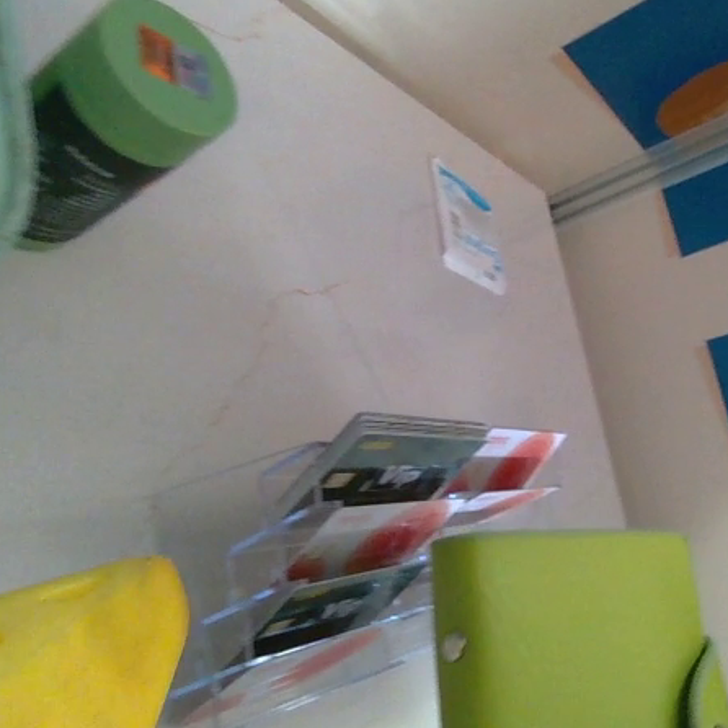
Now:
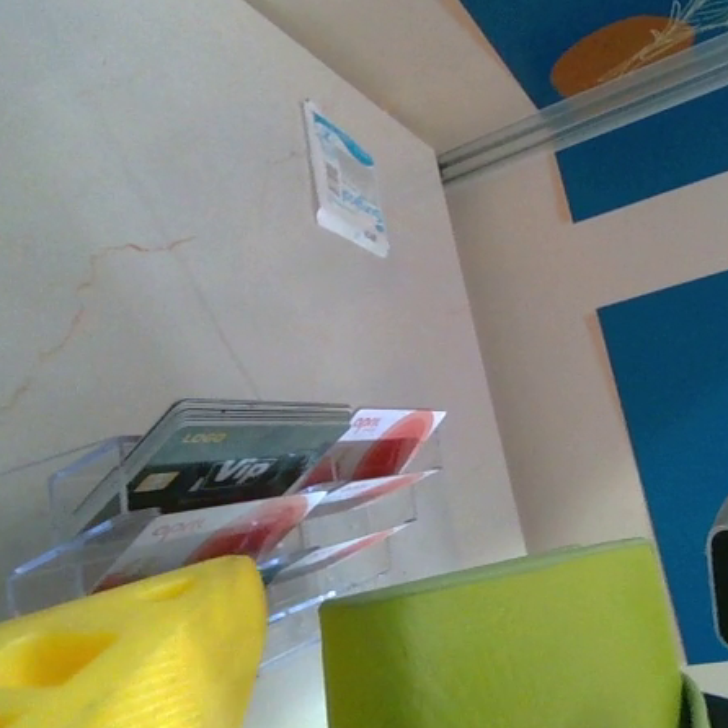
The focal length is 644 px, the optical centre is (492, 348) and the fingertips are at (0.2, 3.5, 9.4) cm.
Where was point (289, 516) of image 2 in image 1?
[433, 520]
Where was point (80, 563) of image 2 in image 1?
[284, 545]
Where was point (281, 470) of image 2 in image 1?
[428, 479]
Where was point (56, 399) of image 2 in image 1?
[247, 416]
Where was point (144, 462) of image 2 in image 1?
[333, 463]
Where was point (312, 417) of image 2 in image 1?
[456, 432]
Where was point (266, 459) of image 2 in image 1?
[419, 467]
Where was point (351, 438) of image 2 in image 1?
[484, 454]
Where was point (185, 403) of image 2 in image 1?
[363, 416]
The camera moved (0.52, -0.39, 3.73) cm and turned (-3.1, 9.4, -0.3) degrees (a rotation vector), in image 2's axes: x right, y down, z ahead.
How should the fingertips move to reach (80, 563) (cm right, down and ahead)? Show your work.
Same point in image 1: (284, 545)
Lens distortion: small
Corrected for the turn = (284, 545) rotated by (3.1, -9.4, 0.3) degrees = (163, 518)
Shift in x = 163 − 80 = 83 px
Pixels from centre = 163 − 492 = -329 px
Depth = (focal length × move right − pixels from centre × move ahead) / shift = (644 × 0.52 − (-329) × 3.73) / 83 = (334.88 − (-1227.17)) / 83 = 1562.05 / 83 = 18.8 cm
Right of the camera ≈ -12.2 cm
Down from the camera ≈ 6.4 cm
From the fingertips = (right, down, depth) − fingertips = (-12.2, 6.4, 18.8) − (0.2, 3.5, 9.4) = (-12.4, 2.9, 9.4) cm
Would the fingertips close on that exact spot? no
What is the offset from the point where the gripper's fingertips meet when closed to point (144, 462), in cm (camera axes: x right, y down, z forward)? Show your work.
Same point in image 1: (333, 463)
Lens distortion: small
Corrected for the turn = (333, 463) rotated by (3.1, -9.4, 0.3) degrees = (216, 432)
Shift in x = 216 − 144 = 72 px
Pixels from centre = 216 − 492 = -276 px
Depth = (focal length × move right − pixels from centre × move ahead) / shift = (644 × 0.52 − (-276) × 3.73) / 72 = (334.88 − (-1029.48)) / 72 = 1364.36 / 72 = 18.9 cm
Right of the camera = (x − centre x) × depth / focal length = (144 − 492) × 18.9 / 644 = -10.2 cm
Down from the camera = (y − centre y) × depth / focal length = (462 − 348) × 18.9 / 644 = 3.3 cm
From the fingertips = (right, down, depth) − fingertips = (-10.2, 3.3, 18.9) − (0.2, 3.5, 9.4) = (-10.4, -0.2, 9.5) cm
Would the fingertips close on that exact spot? no
